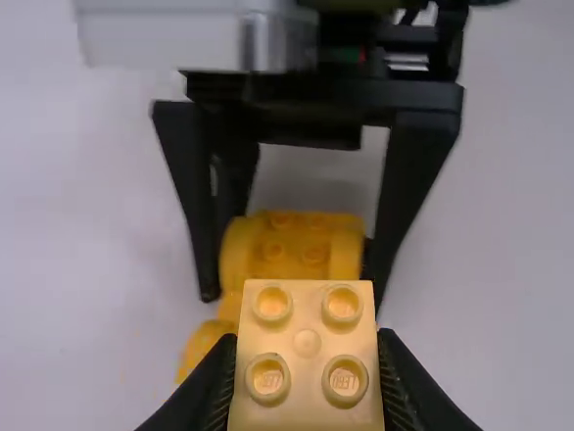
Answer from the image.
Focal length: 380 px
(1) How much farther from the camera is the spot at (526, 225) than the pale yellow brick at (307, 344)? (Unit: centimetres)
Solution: Approx. 9.4 centimetres
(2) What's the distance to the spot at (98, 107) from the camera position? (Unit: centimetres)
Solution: Approx. 26.1 centimetres
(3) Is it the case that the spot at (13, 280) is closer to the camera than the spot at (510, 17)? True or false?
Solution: True
